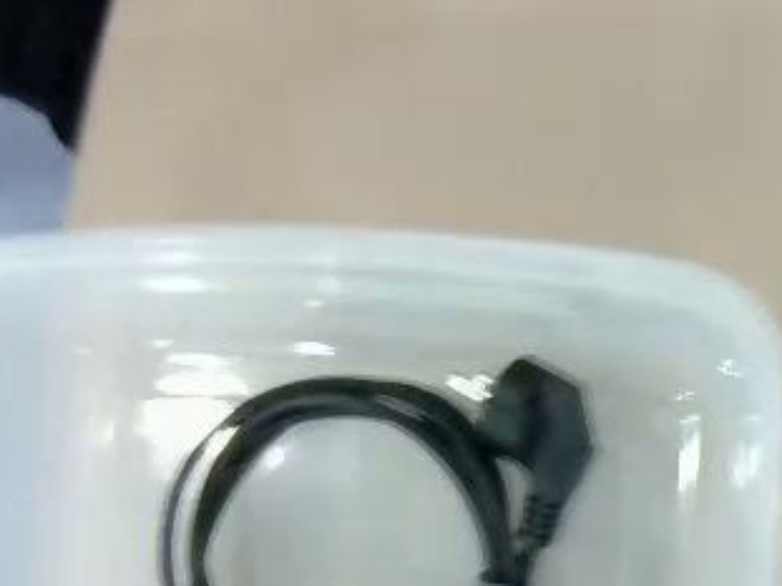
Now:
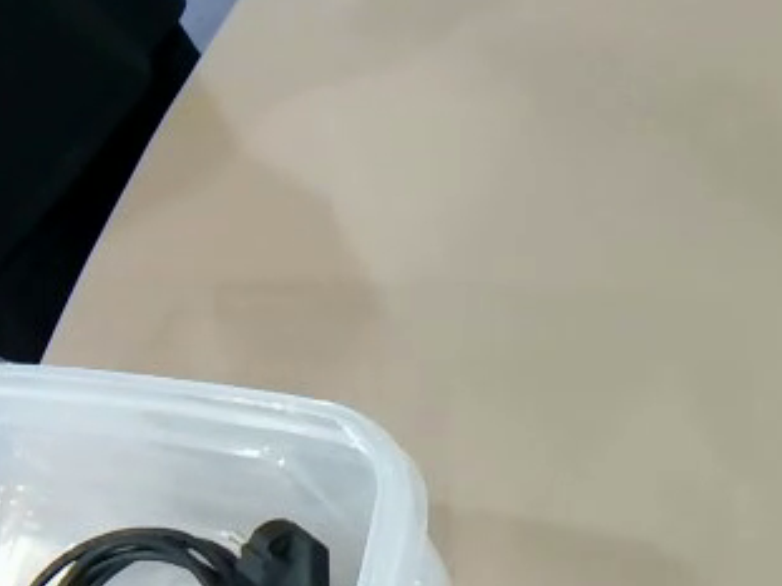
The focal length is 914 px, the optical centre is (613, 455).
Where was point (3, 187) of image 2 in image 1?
out of view
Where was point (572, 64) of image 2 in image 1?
out of view
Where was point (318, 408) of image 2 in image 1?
[654, 268]
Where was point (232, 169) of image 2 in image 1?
out of view
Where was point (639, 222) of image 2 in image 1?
out of view
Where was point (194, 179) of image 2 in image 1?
out of view
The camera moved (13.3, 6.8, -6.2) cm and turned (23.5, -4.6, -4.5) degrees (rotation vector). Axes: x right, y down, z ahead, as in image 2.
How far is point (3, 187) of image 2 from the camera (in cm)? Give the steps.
In image 1: out of view, so can't triangulate
Depth ≈ 58.4 cm
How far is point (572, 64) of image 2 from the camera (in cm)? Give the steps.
In image 1: out of view, so can't triangulate
Depth ≈ 52.1 cm
